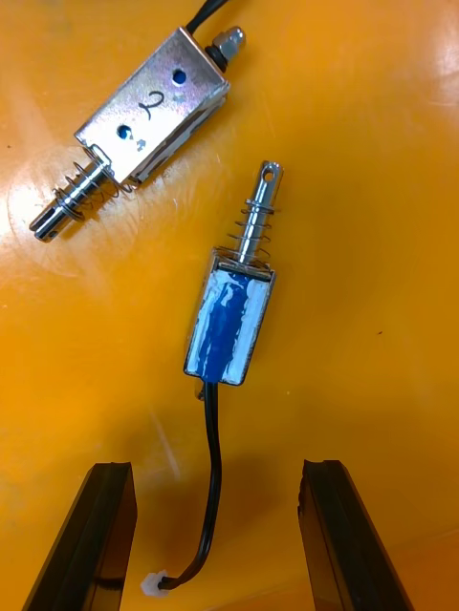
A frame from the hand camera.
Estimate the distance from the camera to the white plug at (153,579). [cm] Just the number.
11.9
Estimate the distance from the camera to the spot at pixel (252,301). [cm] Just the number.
8.7
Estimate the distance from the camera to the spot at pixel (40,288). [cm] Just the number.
9.6
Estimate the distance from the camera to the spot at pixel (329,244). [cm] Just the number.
9.8
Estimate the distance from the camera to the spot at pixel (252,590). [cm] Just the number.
12.2
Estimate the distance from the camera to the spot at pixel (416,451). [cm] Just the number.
11.5
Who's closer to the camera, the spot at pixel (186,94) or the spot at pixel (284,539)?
spot at pixel (186,94)
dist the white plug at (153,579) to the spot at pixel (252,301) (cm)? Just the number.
10.0
